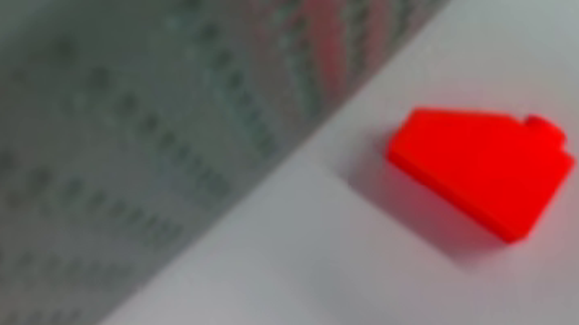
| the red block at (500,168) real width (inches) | 0.8 |
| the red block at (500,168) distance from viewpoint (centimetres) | 19.0 |
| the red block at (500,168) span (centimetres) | 3.0 |
